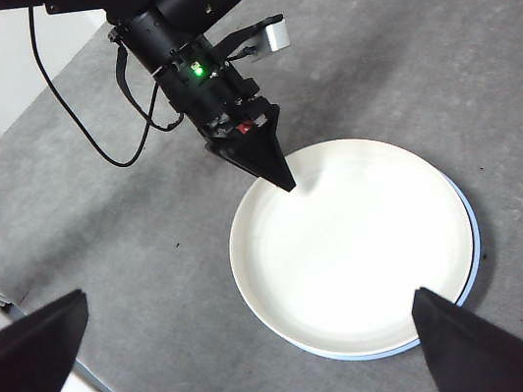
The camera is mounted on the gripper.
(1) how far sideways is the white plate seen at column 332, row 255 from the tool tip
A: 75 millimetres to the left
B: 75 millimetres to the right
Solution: B
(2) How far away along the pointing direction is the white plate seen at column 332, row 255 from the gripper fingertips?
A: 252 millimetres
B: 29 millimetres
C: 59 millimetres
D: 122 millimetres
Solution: A
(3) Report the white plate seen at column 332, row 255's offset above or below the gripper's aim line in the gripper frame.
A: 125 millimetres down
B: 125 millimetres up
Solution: A
